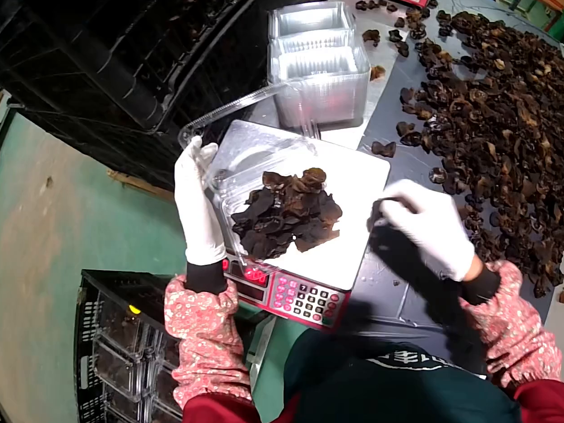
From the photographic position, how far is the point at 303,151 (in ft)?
1.478

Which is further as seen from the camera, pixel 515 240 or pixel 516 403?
pixel 515 240

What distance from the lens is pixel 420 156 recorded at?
1.690 feet

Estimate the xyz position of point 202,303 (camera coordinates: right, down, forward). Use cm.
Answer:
(-9.9, 10.7, 31.2)

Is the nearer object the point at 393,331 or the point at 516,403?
the point at 516,403

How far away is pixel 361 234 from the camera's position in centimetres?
40.7

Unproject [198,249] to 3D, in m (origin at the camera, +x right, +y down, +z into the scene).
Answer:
(-0.104, 0.044, 0.324)

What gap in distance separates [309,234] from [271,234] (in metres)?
0.054

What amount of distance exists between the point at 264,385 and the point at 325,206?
1178mm

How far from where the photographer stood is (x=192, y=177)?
312 millimetres

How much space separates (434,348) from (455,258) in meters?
0.277

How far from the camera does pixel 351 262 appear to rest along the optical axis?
40.2 centimetres

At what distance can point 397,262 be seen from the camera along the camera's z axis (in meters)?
0.479

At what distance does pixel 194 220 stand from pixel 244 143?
0.200 metres

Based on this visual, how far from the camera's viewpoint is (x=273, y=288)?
1.504 feet

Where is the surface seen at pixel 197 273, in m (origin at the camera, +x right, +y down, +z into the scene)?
(-0.109, 0.075, 0.330)

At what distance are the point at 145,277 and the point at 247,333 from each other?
0.337m

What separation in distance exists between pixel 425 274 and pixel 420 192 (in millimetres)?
256

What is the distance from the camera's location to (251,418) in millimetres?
264

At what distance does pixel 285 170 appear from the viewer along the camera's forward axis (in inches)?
17.73

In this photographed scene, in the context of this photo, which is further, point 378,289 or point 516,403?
point 378,289
